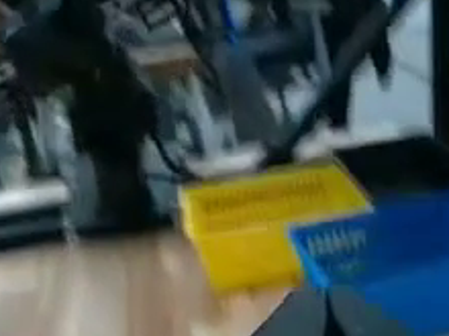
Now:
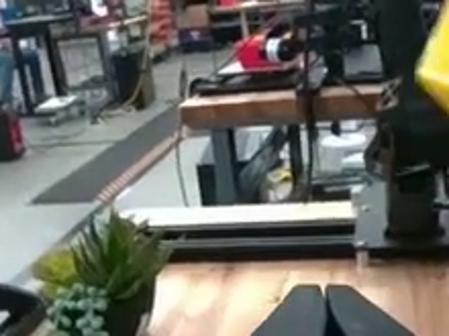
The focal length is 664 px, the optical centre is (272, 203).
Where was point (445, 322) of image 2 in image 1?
[160, 293]
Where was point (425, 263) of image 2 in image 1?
[138, 236]
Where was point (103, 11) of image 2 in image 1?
out of view
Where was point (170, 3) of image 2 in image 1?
out of view
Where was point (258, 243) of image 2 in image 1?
out of view
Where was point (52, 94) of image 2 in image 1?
out of view
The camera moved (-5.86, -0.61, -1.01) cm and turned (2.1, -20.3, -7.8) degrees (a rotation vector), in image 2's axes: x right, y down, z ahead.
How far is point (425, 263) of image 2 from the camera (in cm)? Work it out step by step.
In image 1: (138, 236)
Lens distortion: small
With the camera's turn undone = (138, 236) rotated by (-2.1, 20.3, 7.8) degrees = (370, 258)
Shift in x = 370 - 425 = -55 px
Pixels from centre = 370 - 272 = 98 px
Depth = (focal length · move right - pixels from centre · move ahead) / shift = (664 · (-5.86) - 98 · (-1.01)) / (-55) = (-3891.04 - (-98.98)) / (-55) = -3792.06 / (-55) = 68.9 cm
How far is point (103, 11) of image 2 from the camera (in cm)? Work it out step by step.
In image 1: out of view, so can't triangulate
Depth by eye ≈ 488.1 cm
